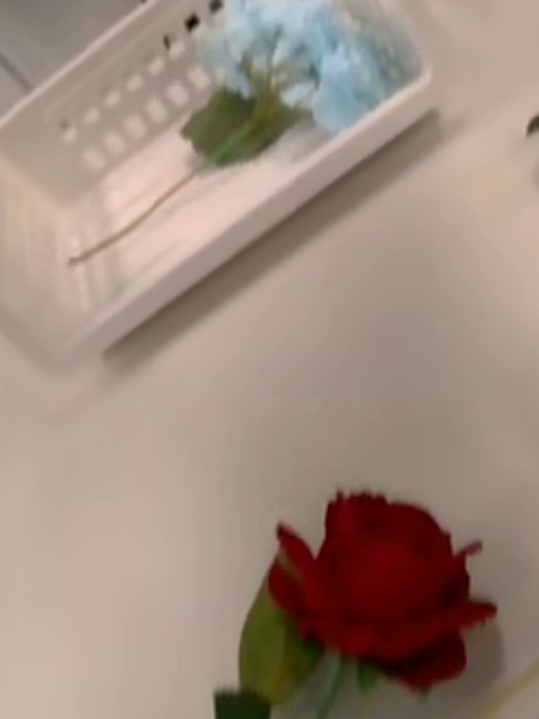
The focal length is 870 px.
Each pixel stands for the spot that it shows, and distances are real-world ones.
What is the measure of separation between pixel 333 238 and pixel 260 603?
0.25 meters

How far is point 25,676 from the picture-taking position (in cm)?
50.3

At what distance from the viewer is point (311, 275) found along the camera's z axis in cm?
56.7

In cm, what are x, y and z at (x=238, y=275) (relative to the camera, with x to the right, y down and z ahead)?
(-2.2, -6.0, 61.1)

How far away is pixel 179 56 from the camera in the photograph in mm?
752

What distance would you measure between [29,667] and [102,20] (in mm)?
2033

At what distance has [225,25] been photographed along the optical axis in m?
0.64

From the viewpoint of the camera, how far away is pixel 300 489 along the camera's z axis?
1.542ft

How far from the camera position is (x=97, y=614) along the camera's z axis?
50.0cm

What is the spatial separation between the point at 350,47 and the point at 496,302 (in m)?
0.23

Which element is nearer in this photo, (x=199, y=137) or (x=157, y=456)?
(x=157, y=456)

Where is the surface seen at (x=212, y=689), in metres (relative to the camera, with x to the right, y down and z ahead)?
(-0.027, 0.156, 0.430)

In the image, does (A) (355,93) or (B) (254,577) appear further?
(A) (355,93)

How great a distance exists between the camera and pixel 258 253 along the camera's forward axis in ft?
2.02

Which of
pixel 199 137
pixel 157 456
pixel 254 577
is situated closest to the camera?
pixel 254 577

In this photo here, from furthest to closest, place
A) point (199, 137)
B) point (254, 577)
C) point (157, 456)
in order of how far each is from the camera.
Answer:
1. point (199, 137)
2. point (157, 456)
3. point (254, 577)

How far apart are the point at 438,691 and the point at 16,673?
25.8cm

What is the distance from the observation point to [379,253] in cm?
54.2

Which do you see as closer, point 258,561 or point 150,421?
point 258,561

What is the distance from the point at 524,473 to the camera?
0.40 metres

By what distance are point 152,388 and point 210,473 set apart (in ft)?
0.33

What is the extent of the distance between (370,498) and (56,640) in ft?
0.78

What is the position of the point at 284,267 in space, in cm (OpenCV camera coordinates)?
(1.0, -6.4, 58.9)
